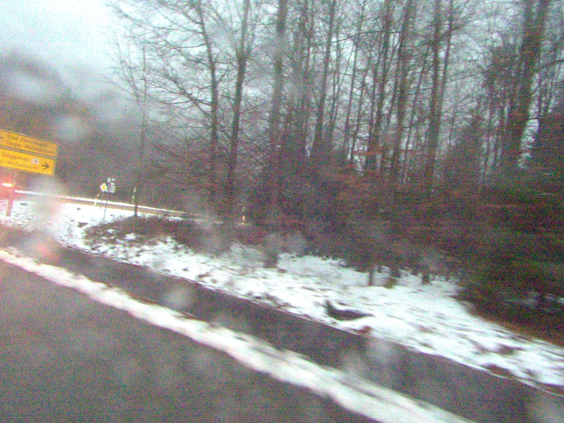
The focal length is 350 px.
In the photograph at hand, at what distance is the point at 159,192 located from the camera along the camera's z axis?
13915mm

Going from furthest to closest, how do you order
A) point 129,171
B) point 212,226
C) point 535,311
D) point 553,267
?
point 129,171 → point 212,226 → point 535,311 → point 553,267

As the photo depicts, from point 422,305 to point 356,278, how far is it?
4746mm

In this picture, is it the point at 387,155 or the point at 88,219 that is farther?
the point at 88,219

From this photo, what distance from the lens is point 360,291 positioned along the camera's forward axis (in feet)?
27.5

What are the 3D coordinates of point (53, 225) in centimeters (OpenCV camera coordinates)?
(-967, 59, 1483)

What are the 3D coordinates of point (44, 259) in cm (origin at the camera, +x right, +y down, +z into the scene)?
(-466, 91, 687)

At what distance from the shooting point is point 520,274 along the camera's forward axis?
644 cm

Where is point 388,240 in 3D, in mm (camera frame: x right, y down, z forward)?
(3500, 926, 11375)

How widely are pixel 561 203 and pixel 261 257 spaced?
9.16m

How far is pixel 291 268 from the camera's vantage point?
40.3ft

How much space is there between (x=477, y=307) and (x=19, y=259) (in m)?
9.35

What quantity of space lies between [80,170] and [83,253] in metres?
7.81

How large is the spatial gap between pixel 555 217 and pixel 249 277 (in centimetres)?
688

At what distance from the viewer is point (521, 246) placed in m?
6.92

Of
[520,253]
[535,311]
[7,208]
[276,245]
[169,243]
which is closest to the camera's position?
[535,311]

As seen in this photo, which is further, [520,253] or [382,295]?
[382,295]

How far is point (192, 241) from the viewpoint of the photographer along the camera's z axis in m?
13.2

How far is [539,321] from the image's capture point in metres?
6.75

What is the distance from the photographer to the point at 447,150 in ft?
20.4

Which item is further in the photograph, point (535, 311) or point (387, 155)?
point (387, 155)

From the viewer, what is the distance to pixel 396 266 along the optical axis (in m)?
10.9

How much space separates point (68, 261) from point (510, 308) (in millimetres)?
9200
